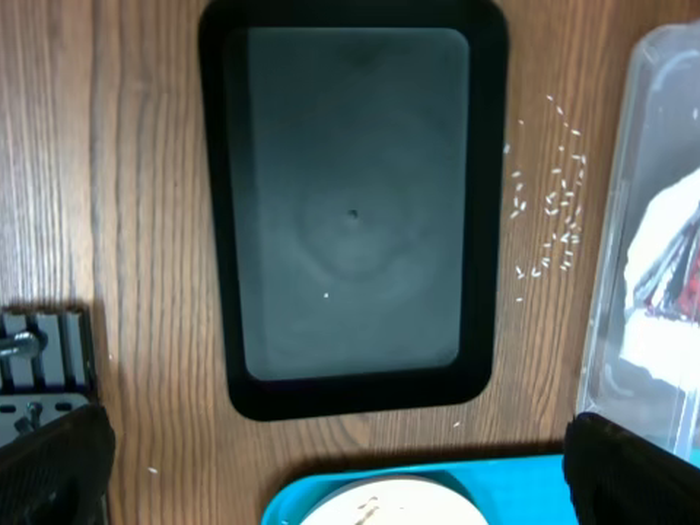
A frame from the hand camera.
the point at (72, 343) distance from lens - 12.3 inches
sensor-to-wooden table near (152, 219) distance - 12.6 inches
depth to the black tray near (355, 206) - 13.3 inches
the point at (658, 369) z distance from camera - 15.0 inches
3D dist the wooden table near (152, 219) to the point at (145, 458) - 7.3 inches
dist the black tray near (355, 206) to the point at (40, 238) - 8.4 inches
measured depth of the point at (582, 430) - 3.6 inches
